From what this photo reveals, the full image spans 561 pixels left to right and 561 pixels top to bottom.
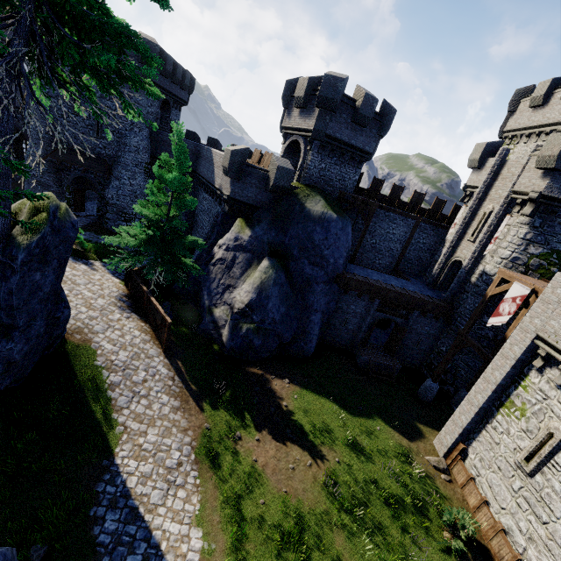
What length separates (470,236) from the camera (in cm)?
2112

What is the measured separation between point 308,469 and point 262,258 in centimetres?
1196

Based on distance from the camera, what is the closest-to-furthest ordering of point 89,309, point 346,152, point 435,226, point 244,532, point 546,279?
1. point 244,532
2. point 89,309
3. point 546,279
4. point 346,152
5. point 435,226

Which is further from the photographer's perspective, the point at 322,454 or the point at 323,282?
the point at 323,282

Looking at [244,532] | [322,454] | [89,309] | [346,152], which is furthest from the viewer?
[346,152]

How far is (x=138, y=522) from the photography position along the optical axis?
9.15 metres

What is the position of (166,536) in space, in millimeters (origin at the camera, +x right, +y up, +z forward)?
(-3696, -8255, 9062)

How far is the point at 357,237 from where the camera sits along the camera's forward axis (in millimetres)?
25797

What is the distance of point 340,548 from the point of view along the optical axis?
10.2 meters

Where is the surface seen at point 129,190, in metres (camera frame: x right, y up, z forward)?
(-15.06, 8.95, 27.94)

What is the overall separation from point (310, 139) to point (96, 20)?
15999 millimetres

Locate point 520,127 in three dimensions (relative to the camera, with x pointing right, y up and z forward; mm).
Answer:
(20873, 13318, 24422)

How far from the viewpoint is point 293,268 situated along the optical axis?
747 inches

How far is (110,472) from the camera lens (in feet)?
33.0

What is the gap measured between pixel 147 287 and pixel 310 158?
585 inches

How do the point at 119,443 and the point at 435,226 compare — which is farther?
the point at 435,226

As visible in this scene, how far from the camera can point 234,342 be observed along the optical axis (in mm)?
17656

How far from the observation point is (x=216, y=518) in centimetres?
988

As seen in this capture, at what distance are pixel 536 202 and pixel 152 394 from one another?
23.2 m

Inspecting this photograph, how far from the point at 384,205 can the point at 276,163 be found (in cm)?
1131

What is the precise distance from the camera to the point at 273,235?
750 inches

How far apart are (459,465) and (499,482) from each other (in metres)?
2.05

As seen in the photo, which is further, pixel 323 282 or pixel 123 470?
pixel 323 282
